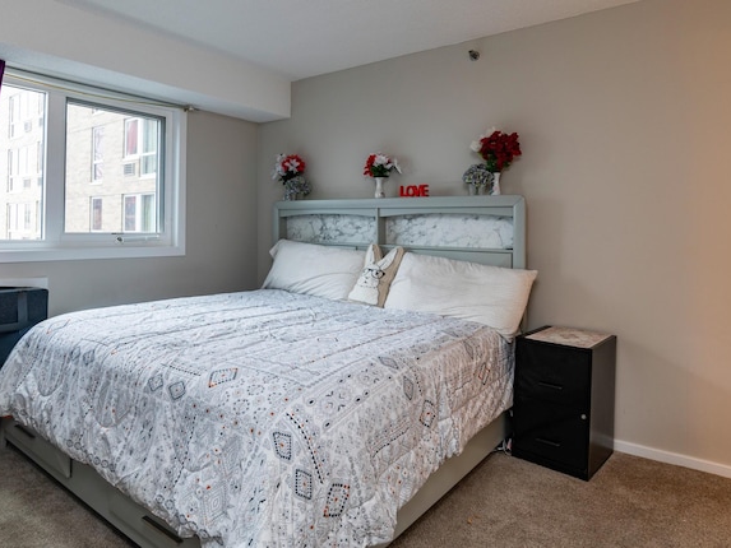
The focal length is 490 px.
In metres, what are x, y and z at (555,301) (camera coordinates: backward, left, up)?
(-2.92, -1.11, -0.16)

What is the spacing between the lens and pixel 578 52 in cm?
280

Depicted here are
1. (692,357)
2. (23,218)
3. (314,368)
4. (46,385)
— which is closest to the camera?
(314,368)

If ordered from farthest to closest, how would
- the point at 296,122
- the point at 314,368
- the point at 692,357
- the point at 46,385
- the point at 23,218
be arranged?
1. the point at 296,122
2. the point at 23,218
3. the point at 692,357
4. the point at 46,385
5. the point at 314,368

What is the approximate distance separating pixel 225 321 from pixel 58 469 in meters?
0.96

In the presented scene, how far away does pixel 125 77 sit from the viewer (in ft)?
9.74

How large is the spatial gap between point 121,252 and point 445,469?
2621 millimetres

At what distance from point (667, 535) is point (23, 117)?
397 cm

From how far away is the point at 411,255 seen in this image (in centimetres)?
318

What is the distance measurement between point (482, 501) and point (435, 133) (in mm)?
2272

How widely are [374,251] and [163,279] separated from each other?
162cm

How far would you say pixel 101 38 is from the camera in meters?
2.77

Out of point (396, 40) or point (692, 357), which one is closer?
point (692, 357)

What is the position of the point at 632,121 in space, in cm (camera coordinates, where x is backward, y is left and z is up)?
(-267, -142, 81)

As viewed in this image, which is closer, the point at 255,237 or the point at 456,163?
the point at 456,163

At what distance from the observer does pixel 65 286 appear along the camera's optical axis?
10.2 ft

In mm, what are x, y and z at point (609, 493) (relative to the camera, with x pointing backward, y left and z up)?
(-2266, -1100, -995)

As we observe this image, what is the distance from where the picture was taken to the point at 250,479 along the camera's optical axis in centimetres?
135

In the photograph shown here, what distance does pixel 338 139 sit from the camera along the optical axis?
3.84 metres

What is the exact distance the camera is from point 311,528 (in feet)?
4.43

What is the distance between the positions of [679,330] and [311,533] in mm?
2182

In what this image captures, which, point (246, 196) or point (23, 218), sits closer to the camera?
point (23, 218)

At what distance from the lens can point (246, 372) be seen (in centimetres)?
165
